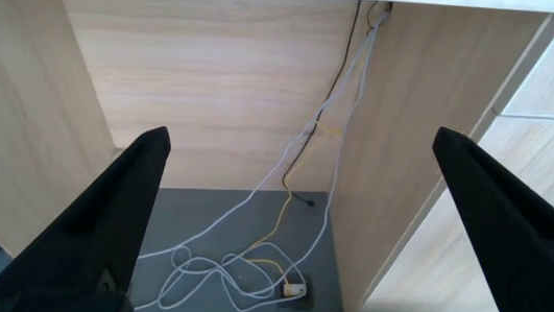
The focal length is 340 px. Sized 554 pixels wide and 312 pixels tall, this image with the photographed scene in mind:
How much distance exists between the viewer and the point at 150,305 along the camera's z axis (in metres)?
1.076

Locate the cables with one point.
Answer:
(248,269)

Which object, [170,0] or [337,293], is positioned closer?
[170,0]

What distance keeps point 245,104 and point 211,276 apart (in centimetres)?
55.4

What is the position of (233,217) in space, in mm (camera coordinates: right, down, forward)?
(-151, 221, 1259)

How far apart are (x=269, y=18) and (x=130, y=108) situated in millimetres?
496

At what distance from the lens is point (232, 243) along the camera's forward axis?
1199 millimetres

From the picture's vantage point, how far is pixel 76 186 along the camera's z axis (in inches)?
36.38

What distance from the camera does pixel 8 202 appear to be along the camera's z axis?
0.695 m

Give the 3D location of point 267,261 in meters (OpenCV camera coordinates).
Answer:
(-0.027, 0.349, 1.166)

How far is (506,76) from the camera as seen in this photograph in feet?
1.376

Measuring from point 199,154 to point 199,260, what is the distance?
0.346 m

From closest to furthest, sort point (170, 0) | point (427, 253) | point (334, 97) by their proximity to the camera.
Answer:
point (427, 253) < point (170, 0) < point (334, 97)

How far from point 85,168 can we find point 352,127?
29.78 inches

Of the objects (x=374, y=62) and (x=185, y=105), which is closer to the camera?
(x=374, y=62)

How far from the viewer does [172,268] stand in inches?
45.00

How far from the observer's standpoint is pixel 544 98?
0.403 metres

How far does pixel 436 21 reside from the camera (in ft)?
1.947
